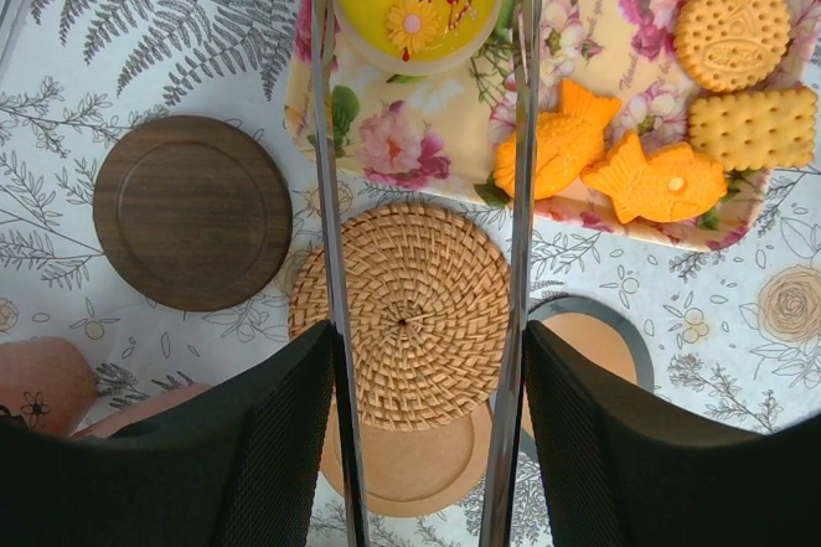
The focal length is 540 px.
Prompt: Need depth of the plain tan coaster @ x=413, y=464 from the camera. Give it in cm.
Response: 26.6cm.

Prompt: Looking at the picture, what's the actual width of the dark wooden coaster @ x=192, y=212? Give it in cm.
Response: 8.9cm.

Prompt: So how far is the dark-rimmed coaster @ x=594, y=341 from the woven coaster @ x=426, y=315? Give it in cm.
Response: 8.5cm.

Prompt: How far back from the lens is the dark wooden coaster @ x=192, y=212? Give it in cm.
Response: 23.9cm.

